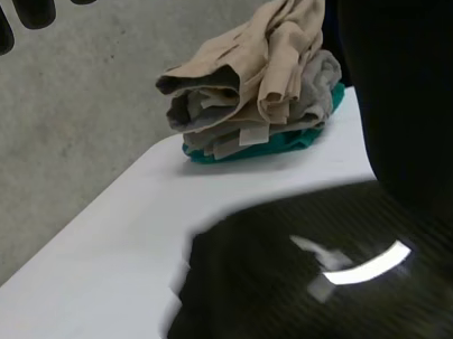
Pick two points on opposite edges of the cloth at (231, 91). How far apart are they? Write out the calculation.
Real size ≈ 23.9 cm
Edges: (174, 129), (321, 32)
Apparent size = √((321 − 174)² + (129 − 32)²) = 176 px
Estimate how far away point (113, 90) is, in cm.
91.7
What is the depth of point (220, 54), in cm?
57.4
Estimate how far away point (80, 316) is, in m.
0.48
